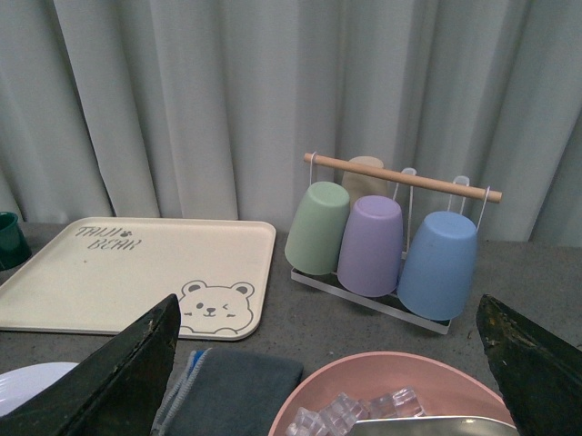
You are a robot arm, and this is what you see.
Between the point at 506,357 and the cup rack located at 391,173, how far is it (millimetres)?
399 mm.
Between the point at 187,218 and the point at 48,242, how far is it (millimetres)?
249 mm.
Between the point at 138,250 and the point at 30,292, how far is it (millimetres)?
161 mm.
Between the point at 227,305 and the point at 117,421, how far is it (millimetres)?
432 mm.
distance from camera to the cup rack located at 391,173 (millimetres)?
467 mm.
I wonder if the point at 187,218 is further away from the camera than the point at 117,421. (Y/N)
Y.
Work out which of the point at 506,357 and the point at 138,250 is closer to the camera.
The point at 506,357.
